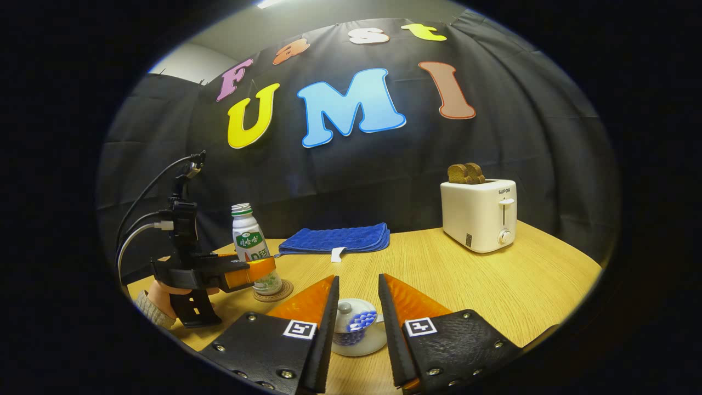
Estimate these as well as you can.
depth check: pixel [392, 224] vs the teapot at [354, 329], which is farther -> pixel [392, 224]
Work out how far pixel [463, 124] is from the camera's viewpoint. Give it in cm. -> 45.6
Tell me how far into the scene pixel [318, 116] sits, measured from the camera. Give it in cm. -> 53.6
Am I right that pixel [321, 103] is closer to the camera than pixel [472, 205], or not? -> No
